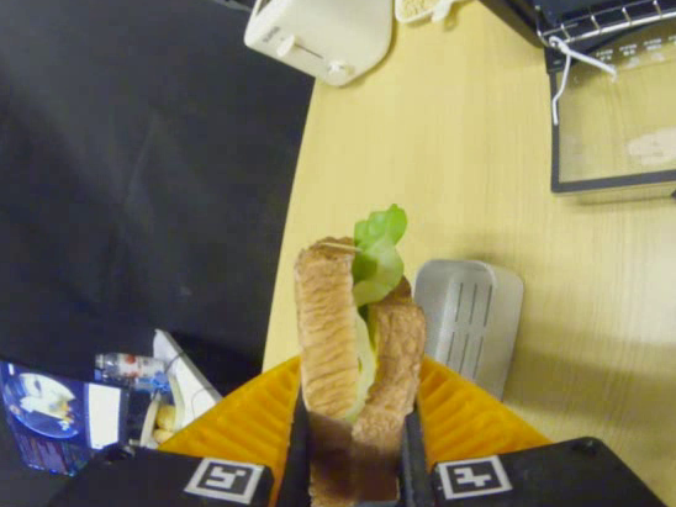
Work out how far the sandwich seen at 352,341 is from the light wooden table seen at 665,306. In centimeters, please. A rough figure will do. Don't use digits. twenty-one centimetres
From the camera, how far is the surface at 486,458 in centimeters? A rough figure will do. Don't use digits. seven centimetres
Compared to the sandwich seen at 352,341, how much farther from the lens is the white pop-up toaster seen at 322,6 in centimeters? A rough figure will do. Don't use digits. twenty-three centimetres
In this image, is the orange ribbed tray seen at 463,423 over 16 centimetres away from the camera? no
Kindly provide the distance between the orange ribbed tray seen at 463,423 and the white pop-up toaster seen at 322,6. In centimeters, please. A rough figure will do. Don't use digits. forty-three centimetres
